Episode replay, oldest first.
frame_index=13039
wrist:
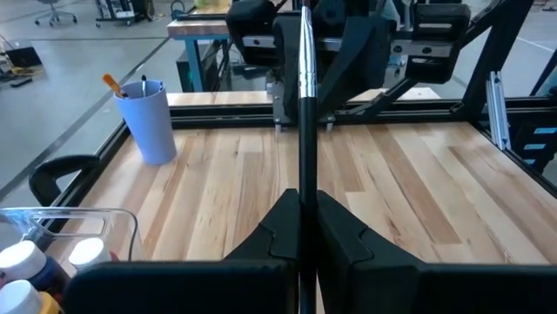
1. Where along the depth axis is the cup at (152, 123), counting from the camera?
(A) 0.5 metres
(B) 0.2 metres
(A) 0.5 metres
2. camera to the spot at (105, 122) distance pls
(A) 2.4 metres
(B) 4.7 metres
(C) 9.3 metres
(A) 2.4 metres
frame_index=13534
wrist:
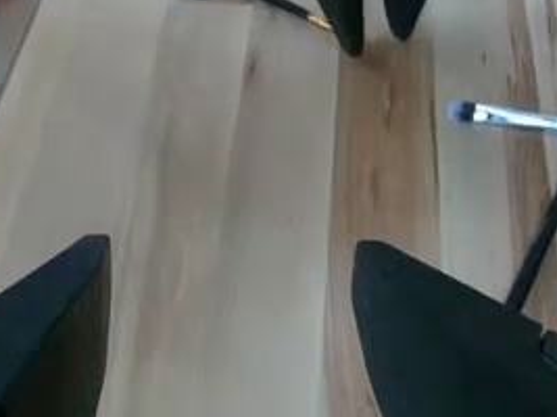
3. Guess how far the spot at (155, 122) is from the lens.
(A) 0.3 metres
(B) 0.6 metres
(A) 0.3 metres
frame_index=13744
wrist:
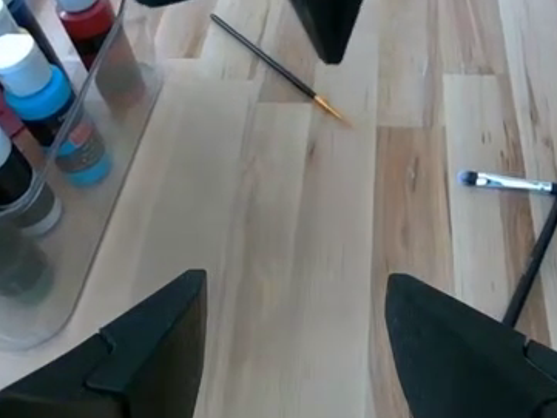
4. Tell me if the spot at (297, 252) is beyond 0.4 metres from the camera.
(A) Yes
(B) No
(B) No
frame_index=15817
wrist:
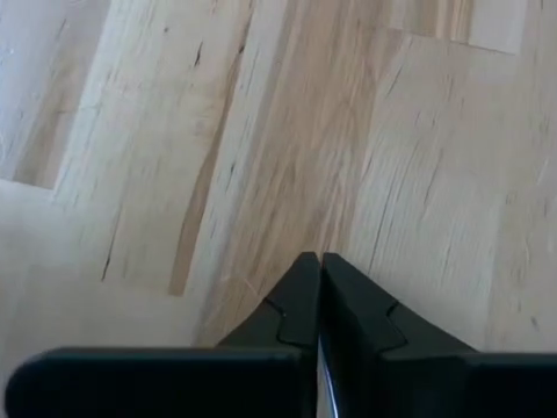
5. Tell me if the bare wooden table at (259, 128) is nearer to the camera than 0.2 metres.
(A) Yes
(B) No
(A) Yes
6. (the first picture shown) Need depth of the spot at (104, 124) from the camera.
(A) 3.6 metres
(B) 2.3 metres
(B) 2.3 metres
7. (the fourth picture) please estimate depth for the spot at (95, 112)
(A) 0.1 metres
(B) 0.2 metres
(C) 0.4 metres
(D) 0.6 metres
(A) 0.1 metres
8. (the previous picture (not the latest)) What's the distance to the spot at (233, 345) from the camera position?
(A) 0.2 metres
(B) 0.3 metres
(B) 0.3 metres
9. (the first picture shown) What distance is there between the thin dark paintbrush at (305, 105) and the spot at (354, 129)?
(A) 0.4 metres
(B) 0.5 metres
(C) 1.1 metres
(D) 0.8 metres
(B) 0.5 metres
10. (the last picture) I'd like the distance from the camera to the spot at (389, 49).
0.1 metres
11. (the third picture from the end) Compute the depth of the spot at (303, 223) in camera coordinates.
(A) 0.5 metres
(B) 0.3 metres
(B) 0.3 metres
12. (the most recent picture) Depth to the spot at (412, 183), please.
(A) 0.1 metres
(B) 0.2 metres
(A) 0.1 metres
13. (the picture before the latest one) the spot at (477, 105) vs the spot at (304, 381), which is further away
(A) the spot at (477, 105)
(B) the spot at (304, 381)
(A) the spot at (477, 105)
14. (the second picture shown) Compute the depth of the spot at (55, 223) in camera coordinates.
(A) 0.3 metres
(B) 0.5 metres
(A) 0.3 metres
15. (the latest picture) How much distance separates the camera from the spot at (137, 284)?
0.1 metres
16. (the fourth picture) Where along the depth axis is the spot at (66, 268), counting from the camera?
0.1 metres
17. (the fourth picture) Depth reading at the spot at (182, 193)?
0.1 metres
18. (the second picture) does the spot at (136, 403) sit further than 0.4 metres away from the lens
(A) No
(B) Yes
(A) No
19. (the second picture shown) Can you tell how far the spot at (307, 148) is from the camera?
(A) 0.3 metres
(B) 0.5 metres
(A) 0.3 metres
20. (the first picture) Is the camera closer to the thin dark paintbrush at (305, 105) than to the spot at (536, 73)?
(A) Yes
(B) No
(A) Yes
